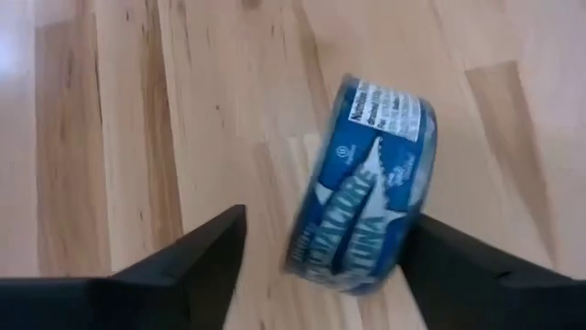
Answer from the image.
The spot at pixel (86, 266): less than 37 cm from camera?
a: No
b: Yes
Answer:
b: Yes
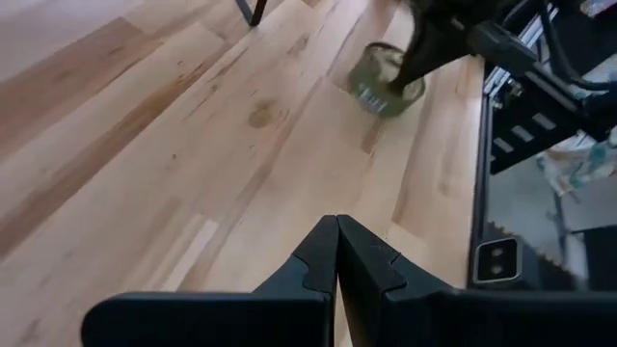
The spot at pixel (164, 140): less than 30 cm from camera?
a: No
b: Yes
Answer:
b: Yes
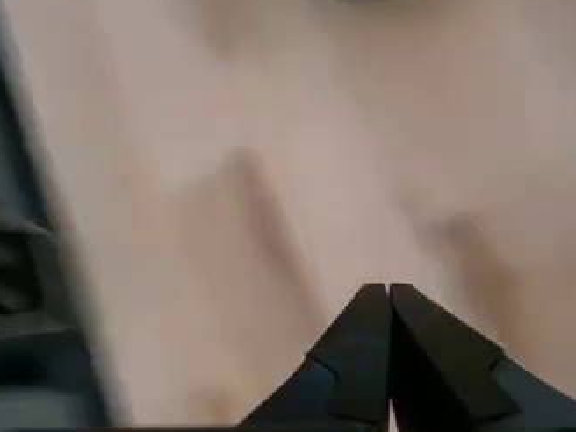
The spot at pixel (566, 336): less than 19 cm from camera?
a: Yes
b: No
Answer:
a: Yes
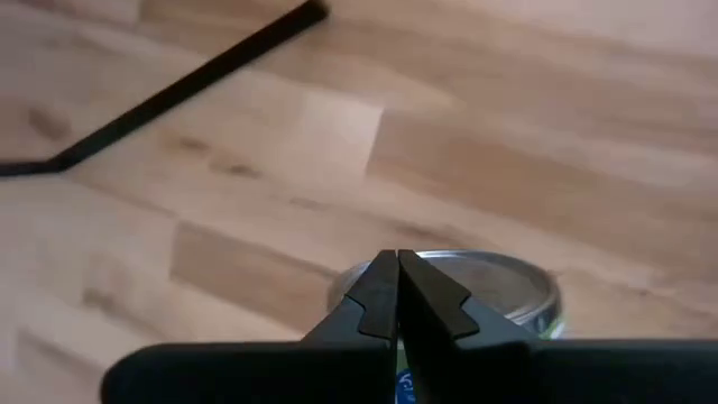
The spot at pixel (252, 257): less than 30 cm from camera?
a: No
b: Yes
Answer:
b: Yes
